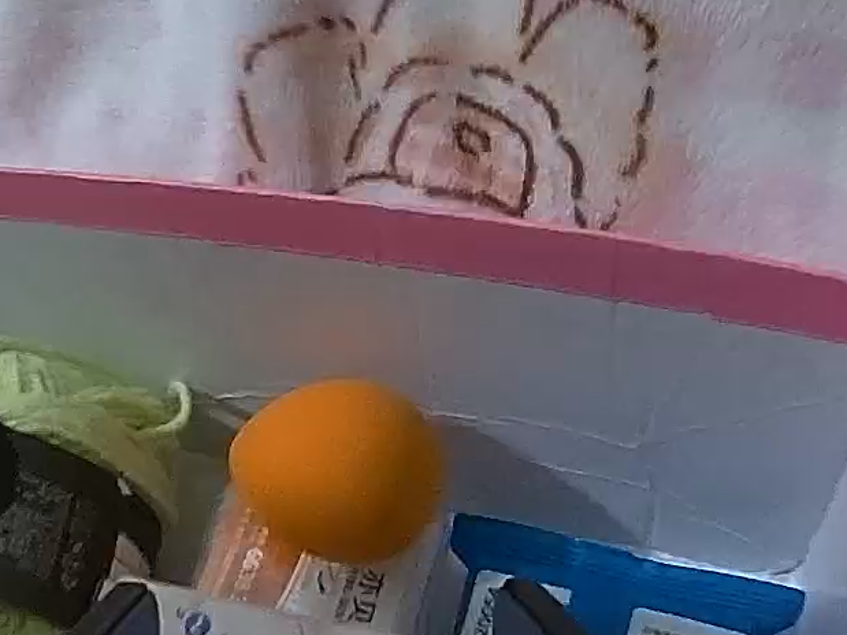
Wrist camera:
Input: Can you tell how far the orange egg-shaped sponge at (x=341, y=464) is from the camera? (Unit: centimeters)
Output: 21.0 cm
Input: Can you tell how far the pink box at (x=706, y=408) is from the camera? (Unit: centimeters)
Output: 19.5 cm
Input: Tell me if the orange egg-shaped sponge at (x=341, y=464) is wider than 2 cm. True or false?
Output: true
